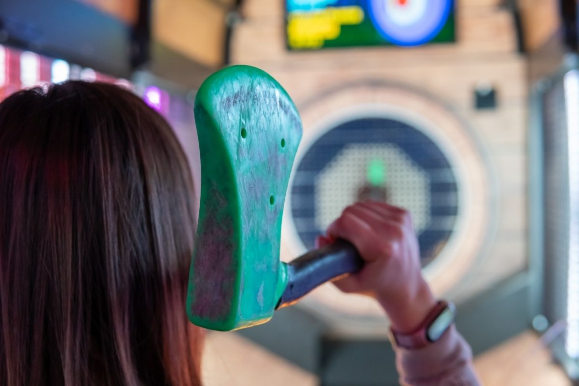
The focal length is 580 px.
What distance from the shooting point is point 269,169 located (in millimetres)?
417

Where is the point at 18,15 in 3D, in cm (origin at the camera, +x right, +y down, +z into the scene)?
(-70, -46, 149)

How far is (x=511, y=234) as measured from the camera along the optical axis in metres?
2.74

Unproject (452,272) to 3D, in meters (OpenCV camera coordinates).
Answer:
(0.78, 0.38, 2.76)

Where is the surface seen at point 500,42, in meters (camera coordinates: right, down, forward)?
(1.01, -0.72, 2.77)

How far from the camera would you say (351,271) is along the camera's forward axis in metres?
0.65

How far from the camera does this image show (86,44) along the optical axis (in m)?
1.81

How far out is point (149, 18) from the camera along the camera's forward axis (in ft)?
7.01

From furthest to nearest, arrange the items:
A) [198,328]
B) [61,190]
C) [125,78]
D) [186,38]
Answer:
[186,38] > [125,78] > [198,328] > [61,190]

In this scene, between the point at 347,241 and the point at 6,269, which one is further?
the point at 347,241

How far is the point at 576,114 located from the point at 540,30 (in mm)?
471

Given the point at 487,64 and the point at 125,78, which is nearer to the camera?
the point at 125,78

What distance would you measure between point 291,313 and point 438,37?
1.51 meters

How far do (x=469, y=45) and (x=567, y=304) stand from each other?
1.28 m

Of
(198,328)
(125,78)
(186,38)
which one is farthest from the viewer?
(186,38)

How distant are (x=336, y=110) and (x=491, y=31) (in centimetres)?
83

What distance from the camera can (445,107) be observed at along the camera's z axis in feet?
9.15

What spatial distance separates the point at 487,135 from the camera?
275 centimetres

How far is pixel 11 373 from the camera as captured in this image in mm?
522

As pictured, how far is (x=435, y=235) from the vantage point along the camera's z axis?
2797 mm

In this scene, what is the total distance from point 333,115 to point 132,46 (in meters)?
1.13

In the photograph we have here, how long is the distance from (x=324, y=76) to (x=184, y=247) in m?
2.43

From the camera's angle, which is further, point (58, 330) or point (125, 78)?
point (125, 78)
